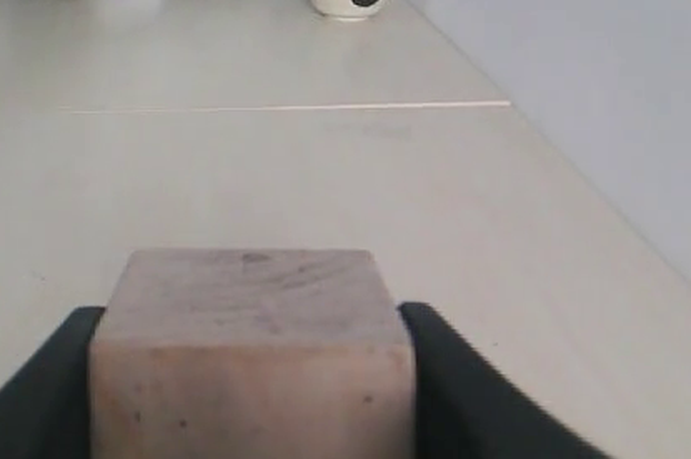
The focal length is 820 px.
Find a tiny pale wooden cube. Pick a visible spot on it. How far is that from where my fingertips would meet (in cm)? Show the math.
Where the fingertips would meet: pixel (252, 368), depth ≈ 12.0 cm
Tiny pale wooden cube: pixel (253, 373), depth ≈ 9.2 cm
Ahead = object depth − fingertip depth = 9.2 − 12.0 = -2.8 cm
Right of the fingertips ≈ 0.0 cm
Down from the fingertips ≈ -0.7 cm
Straight-line distance = √(ahead² + right² + down²) = √((-2.8)² + 0.0² + (-0.7)²) = 2.9 cm
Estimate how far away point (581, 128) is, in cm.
67.1
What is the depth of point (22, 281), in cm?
53.0
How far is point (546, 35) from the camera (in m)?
0.73
